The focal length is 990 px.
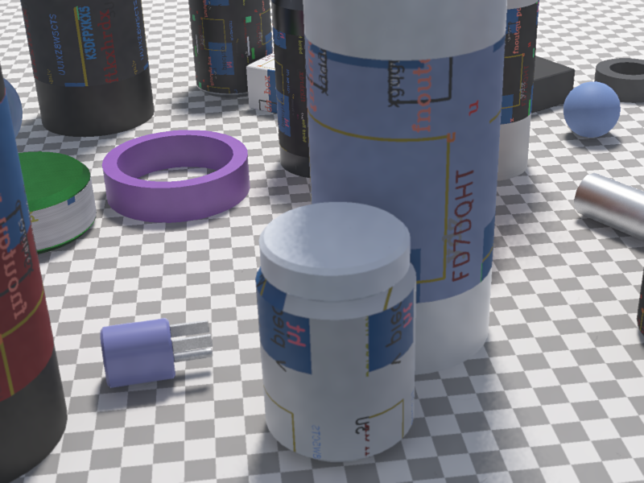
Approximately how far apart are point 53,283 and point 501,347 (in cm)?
25.1

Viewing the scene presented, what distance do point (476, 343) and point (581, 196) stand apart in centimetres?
15.8

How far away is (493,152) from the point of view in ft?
1.455

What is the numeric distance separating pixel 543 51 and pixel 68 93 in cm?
42.5

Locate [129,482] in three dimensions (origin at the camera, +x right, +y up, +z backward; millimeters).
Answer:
(-80, -100, -413)

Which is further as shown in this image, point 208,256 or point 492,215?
point 208,256

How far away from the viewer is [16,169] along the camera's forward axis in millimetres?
387

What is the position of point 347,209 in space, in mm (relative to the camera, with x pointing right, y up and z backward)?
(11, 13, -416)

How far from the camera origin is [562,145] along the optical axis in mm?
709

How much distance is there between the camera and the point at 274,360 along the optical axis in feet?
1.323

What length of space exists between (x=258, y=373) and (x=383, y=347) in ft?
0.343

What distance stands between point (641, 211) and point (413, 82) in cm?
22.4

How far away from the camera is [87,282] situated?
559 millimetres

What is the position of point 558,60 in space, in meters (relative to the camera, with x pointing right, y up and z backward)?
(0.208, 0.159, -0.874)

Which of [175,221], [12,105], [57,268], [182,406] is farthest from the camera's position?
[12,105]

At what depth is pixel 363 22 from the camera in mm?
396

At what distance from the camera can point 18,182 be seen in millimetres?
390

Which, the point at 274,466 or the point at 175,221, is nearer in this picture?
the point at 274,466

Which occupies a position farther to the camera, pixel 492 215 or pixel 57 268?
pixel 57 268

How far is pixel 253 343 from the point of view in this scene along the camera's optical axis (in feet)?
1.643

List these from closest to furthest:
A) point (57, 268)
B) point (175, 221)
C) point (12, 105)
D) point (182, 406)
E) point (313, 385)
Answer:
point (313, 385) < point (182, 406) < point (57, 268) < point (175, 221) < point (12, 105)

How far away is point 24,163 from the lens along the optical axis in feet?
2.045

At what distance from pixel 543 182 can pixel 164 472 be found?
1.138ft
